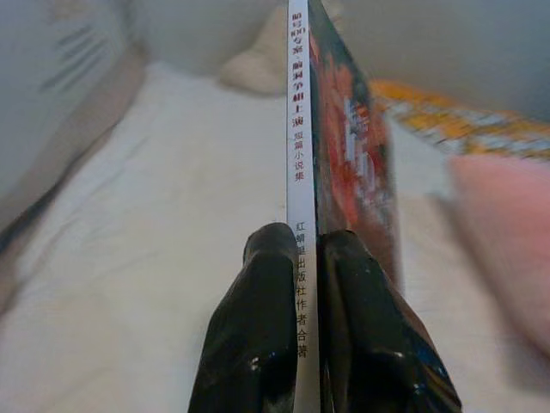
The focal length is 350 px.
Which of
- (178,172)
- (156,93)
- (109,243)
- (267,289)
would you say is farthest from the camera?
(156,93)

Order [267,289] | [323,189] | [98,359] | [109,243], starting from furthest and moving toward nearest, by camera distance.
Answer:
1. [109,243]
2. [98,359]
3. [323,189]
4. [267,289]

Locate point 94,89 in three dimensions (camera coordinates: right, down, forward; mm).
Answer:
(-329, -211, 629)

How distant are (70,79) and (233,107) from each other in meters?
0.416

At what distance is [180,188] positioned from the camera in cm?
54.5

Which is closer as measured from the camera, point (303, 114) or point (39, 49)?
point (303, 114)

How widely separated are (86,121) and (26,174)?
8.21 inches

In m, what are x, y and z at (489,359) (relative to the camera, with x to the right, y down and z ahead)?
(0.223, 0.160, 0.369)

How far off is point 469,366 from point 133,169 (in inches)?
20.91

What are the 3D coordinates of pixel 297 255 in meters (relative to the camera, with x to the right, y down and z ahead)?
(0.005, 0.012, 0.089)

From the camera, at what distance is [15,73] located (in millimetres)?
400

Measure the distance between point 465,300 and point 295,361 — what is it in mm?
446

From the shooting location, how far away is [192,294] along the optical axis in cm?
36.6

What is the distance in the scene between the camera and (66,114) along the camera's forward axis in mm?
516

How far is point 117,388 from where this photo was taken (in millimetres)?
275

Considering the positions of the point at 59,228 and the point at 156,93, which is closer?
the point at 59,228

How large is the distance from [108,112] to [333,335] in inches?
29.14

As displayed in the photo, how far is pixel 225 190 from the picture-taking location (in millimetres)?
559

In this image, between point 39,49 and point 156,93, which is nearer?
point 39,49

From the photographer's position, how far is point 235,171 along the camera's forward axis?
621 mm

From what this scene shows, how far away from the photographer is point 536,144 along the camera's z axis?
3.372ft

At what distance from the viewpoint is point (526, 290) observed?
1.136 ft

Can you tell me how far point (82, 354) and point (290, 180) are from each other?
285 mm
